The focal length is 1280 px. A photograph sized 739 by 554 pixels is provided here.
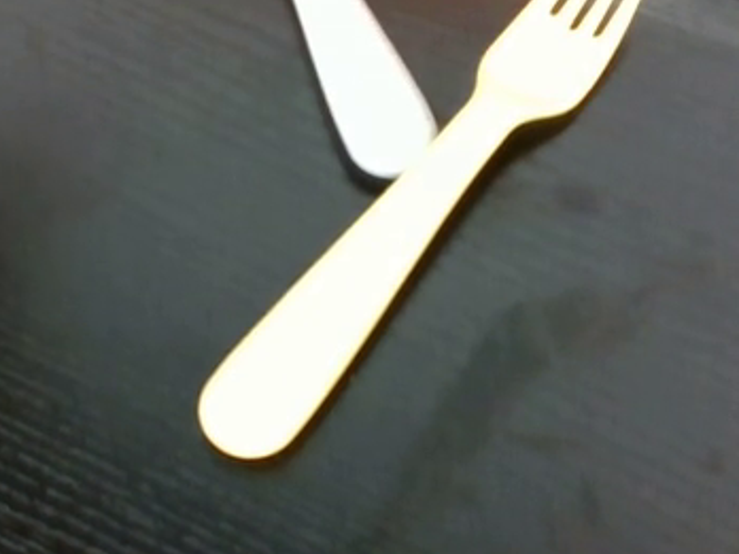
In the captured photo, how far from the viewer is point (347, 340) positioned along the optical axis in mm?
291

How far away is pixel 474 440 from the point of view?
0.28 metres

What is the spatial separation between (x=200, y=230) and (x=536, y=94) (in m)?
0.09

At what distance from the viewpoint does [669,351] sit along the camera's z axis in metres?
0.30

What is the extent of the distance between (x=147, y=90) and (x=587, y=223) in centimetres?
11.5

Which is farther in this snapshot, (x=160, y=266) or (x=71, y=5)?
(x=71, y=5)

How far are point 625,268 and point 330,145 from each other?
0.08 metres

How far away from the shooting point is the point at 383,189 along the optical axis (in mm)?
317

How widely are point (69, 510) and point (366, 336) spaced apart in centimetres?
7.7

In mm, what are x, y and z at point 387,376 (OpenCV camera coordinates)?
(4, 23, 292)

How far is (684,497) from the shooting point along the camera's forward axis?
0.28m

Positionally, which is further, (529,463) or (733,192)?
(733,192)

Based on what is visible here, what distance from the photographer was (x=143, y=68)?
333 millimetres

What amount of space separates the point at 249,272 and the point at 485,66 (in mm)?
82

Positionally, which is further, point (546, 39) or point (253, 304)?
point (546, 39)

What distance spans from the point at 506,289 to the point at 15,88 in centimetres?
13.5

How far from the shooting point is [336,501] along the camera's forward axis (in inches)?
10.86

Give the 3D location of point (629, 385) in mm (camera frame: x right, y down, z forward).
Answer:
(58, 24, 293)

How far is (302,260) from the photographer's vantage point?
306 mm

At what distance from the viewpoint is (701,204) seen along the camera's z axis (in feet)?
1.04

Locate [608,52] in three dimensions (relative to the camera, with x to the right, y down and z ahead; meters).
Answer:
(0.060, -0.057, 0.338)
